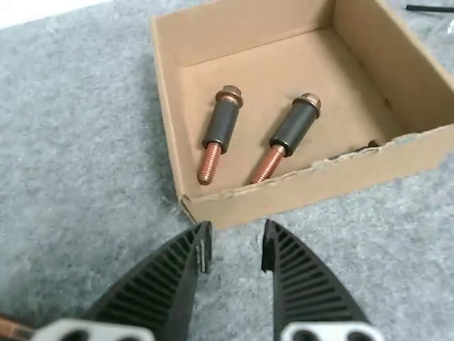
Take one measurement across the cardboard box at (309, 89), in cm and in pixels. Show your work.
Actual size ≈ 15.2 cm
Opposite edges: (164, 129), (432, 57)
Size in pixels = √((432 − 164)² + (129 − 57)²) = 278 px
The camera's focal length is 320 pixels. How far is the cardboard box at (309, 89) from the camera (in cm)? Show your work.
Depth = focal length × actual size ÷ size in pixels = 320 × 15.2 ÷ 278 = 17.5 cm
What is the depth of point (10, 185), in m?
0.23
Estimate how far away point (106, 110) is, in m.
0.26
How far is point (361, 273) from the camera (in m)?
0.17
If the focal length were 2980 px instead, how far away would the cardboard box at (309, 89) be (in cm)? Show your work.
Depth = focal length × actual size ÷ size in pixels = 2980 × 15.2 ÷ 278 = 162.9 cm
